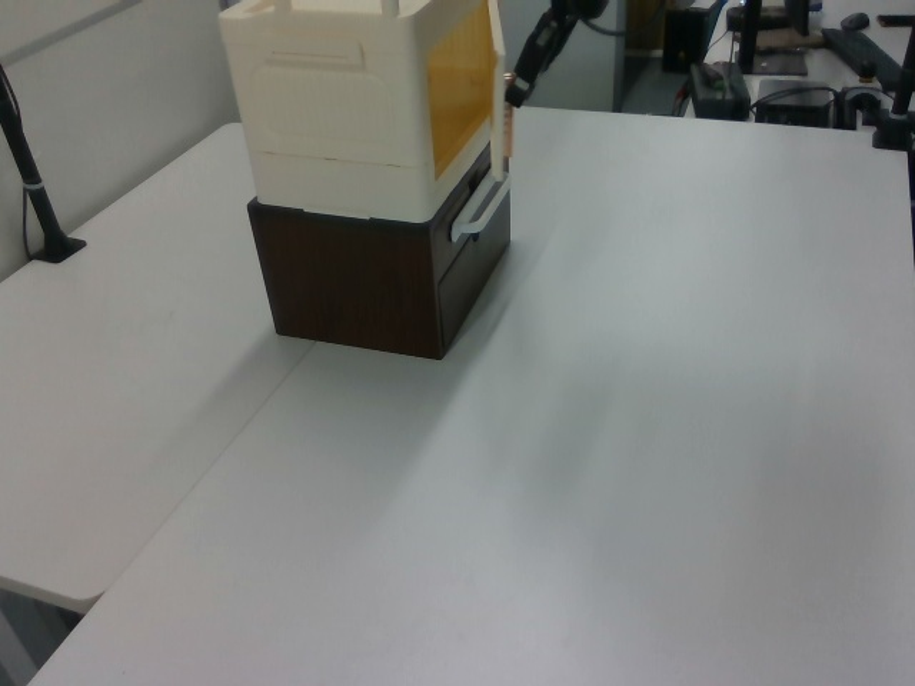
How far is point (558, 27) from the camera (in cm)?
92.6
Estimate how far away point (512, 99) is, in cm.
100.3
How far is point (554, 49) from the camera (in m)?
0.959
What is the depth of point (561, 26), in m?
0.927
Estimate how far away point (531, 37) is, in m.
0.918
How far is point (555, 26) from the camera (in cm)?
93.0
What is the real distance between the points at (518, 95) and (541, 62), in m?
0.069
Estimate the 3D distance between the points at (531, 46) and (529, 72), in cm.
4.2
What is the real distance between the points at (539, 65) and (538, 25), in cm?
5.0
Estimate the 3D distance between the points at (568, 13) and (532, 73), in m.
0.072
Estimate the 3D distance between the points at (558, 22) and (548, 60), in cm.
5.0
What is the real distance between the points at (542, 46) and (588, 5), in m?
0.063
